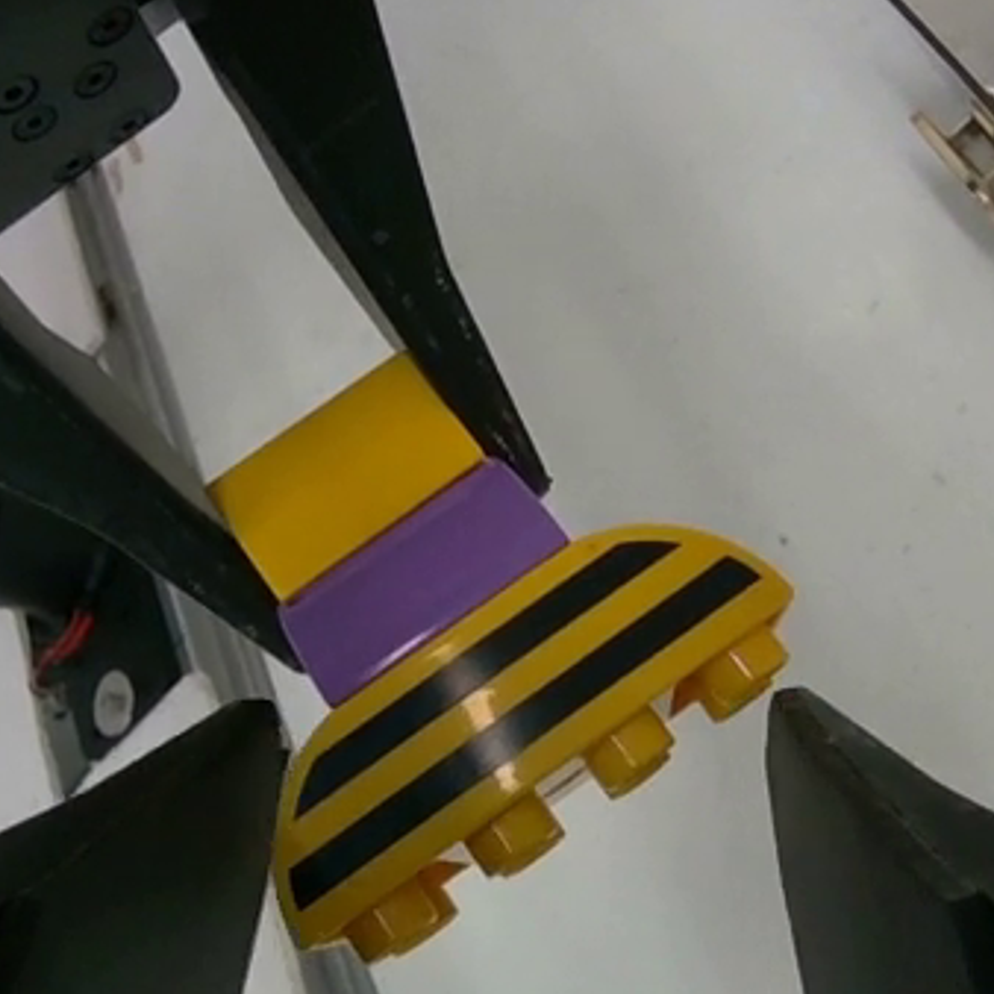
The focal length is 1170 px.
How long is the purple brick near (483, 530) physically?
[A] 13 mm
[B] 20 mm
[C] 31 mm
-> C
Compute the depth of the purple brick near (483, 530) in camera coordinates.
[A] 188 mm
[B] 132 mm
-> B
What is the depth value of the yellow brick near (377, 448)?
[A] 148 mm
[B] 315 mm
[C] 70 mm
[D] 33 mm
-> A
